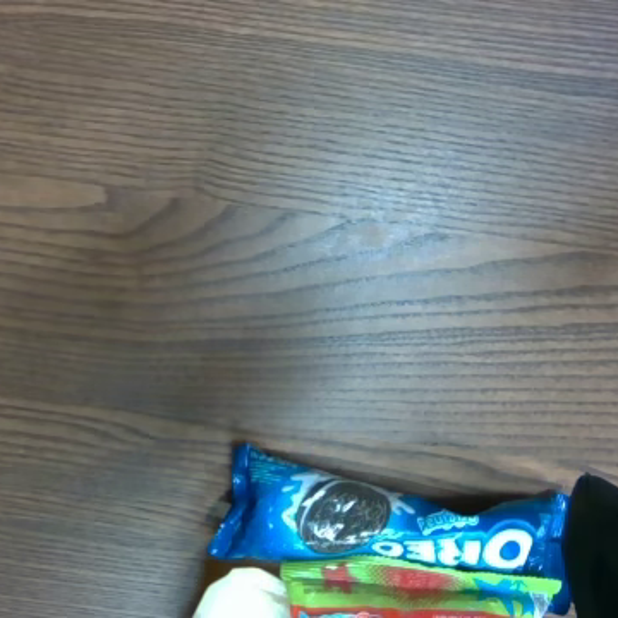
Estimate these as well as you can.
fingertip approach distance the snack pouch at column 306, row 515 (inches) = 5
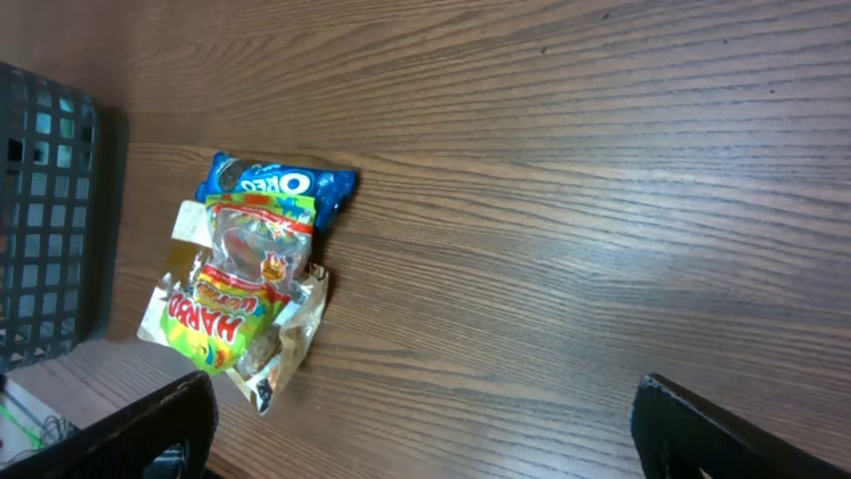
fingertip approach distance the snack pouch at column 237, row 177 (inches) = 13
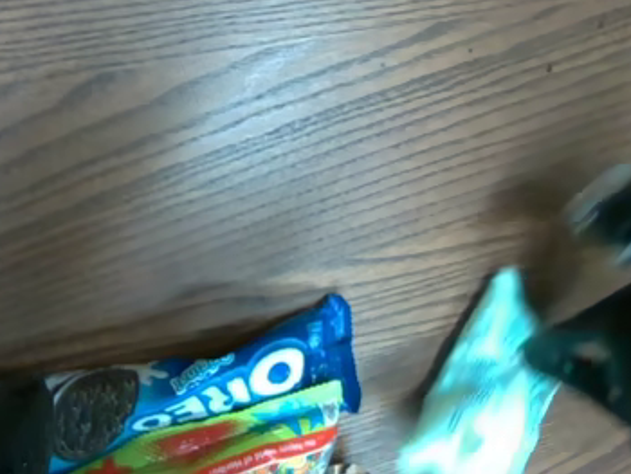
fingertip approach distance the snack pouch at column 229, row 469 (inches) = 4
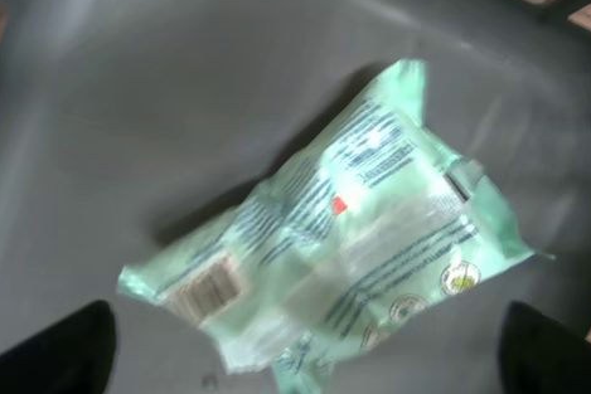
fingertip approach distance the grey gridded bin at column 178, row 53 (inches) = 4
